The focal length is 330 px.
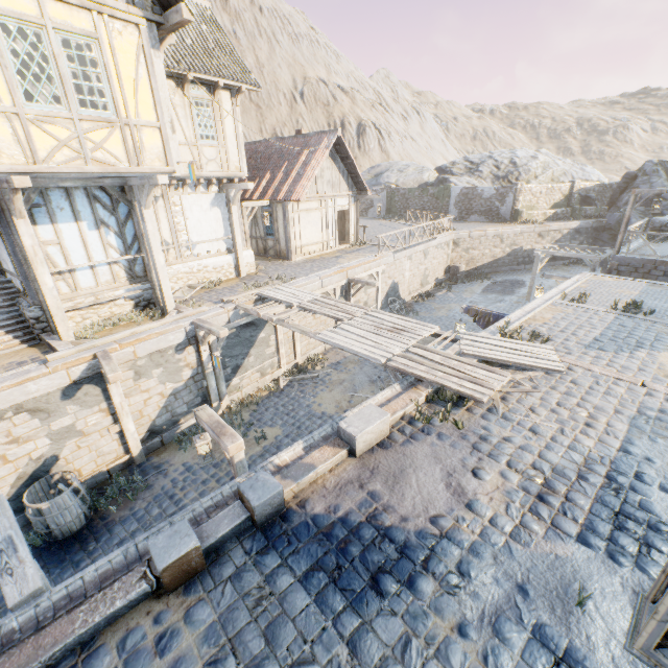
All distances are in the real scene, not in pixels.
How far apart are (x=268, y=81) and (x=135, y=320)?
7365cm

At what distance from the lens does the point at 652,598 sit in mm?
1445

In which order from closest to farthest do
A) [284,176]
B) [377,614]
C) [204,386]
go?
[377,614], [204,386], [284,176]

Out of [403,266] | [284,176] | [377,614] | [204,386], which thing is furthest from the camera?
[403,266]

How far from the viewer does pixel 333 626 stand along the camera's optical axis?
9.97 ft

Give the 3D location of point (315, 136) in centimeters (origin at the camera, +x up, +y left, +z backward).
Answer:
(1013, 94, -1711)

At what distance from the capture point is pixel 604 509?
4020mm

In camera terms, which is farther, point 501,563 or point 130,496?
point 130,496

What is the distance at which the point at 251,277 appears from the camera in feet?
48.0

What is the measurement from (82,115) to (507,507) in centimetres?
1015

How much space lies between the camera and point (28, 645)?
285cm

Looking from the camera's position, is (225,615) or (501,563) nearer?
(225,615)

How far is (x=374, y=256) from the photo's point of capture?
17.3 meters

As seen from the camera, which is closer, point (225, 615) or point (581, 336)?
point (225, 615)

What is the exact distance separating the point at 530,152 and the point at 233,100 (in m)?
39.9

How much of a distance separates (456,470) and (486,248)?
25059 millimetres

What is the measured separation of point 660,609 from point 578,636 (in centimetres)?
253

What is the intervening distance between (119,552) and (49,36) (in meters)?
8.77

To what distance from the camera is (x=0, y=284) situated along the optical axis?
9.34 metres

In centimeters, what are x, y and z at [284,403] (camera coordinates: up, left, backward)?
(-242, 173, -1165)

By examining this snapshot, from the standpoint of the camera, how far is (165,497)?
27.1ft

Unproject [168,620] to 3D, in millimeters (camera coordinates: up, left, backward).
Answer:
(-2676, 1545, -3119)

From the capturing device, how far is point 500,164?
121 ft
